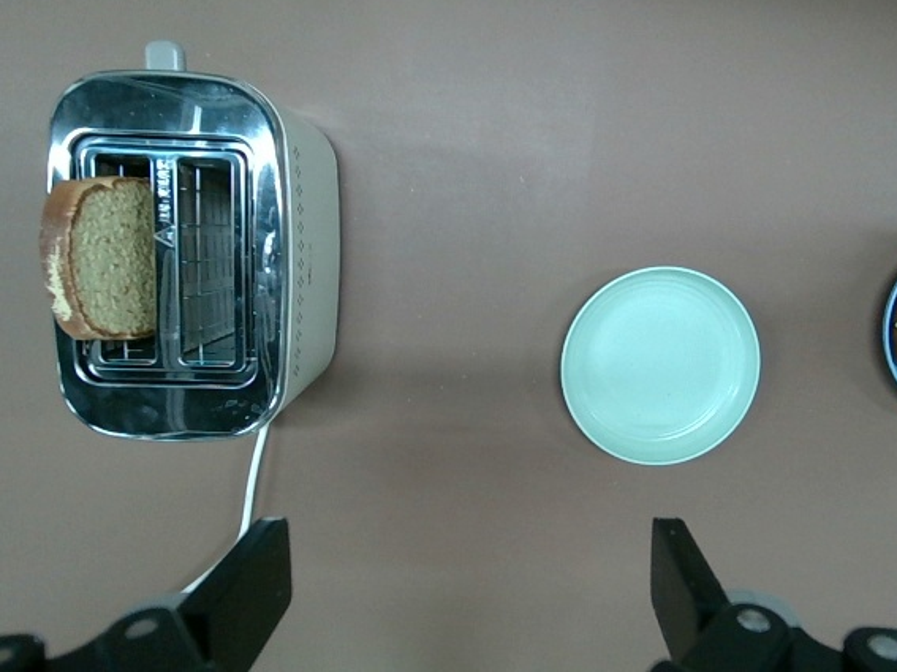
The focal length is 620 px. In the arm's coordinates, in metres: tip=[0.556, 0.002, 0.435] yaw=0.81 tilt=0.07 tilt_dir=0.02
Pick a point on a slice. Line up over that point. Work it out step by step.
Slice: pixel (97, 237)
Spot straight below the gripper: (479, 301)
Offset right in the picture ≈ -0.234 m
Offset up in the picture ≈ 0.076 m
Picture right, in the arm's axes = (cos(yaw), sin(yaw)) = (cos(0.81), sin(0.81)) = (0.689, 0.724)
Picture up, in the arm's axes = (-sin(yaw), cos(yaw)) = (-0.724, 0.689)
Move = offset right · picture right + offset up · picture up = -0.234 · (0.689, 0.724) + 0.076 · (-0.724, 0.689) = (-0.216, -0.117) m
Goal = tip + move = (0.556, 0.002) + (-0.216, -0.117) = (0.340, -0.115) m
Length of the move = √((-0.216)² + (-0.117)²) = 0.246 m
Lined up before the move (within 0.02 m)? 0.246 ≥ 0.02, so no
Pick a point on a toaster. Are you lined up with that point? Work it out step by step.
Toaster: pixel (241, 174)
Spot straight below the gripper: (479, 301)
Offset right in the picture ≈ -0.153 m
Offset up in the picture ≈ 0.114 m
Picture right, in the arm's axes = (cos(yaw), sin(yaw)) = (cos(0.81), sin(0.81)) = (0.689, 0.724)
Picture up, in the arm's axes = (-sin(yaw), cos(yaw)) = (-0.724, 0.689)
Move = offset right · picture right + offset up · picture up = -0.153 · (0.689, 0.724) + 0.114 · (-0.724, 0.689) = (-0.188, -0.032) m
Goal = tip + move = (0.556, 0.002) + (-0.188, -0.032) = (0.368, -0.030) m
Length of the move = √((-0.188)² + (-0.032)²) = 0.191 m
Lined up (within 0.02 m)? 0.191 ≥ 0.02, so no
